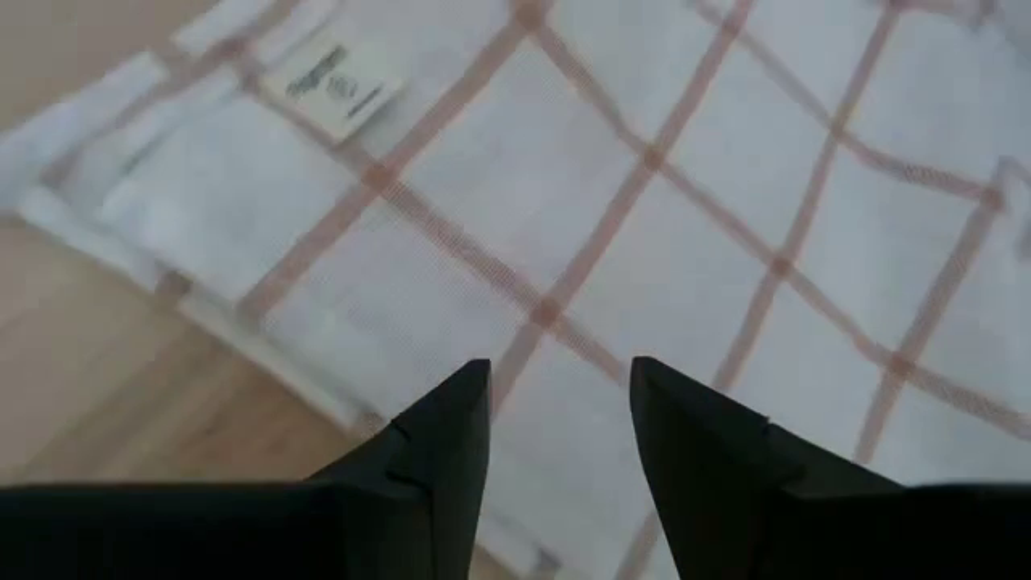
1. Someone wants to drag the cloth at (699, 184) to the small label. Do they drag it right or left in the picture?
left
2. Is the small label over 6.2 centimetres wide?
nope
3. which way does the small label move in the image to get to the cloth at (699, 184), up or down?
down
